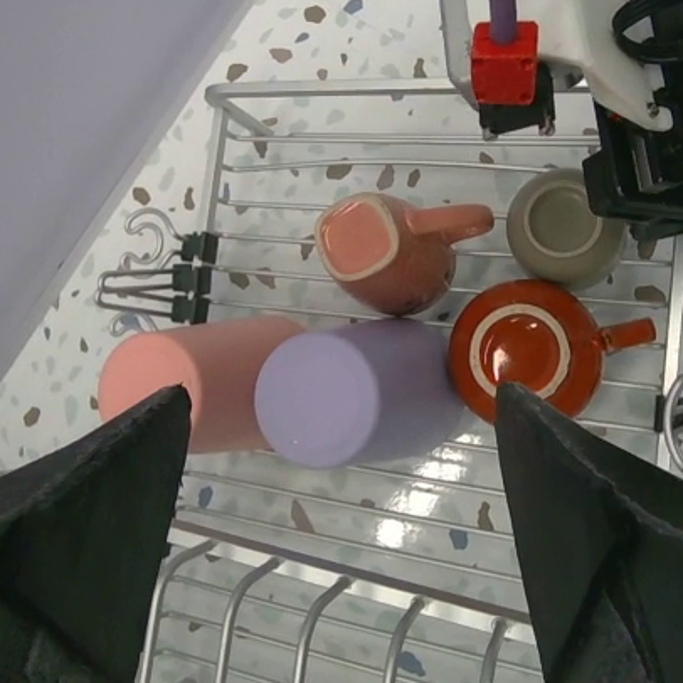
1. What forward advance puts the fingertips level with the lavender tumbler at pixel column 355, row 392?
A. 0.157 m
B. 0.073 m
B
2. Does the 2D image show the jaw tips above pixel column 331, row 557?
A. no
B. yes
B
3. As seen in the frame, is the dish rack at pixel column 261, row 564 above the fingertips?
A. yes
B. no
B
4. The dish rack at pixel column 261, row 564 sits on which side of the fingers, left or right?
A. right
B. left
B
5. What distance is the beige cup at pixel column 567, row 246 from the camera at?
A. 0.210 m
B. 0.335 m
B
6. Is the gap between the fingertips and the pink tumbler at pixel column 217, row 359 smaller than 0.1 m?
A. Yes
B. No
B
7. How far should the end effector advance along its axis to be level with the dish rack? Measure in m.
0.006 m.
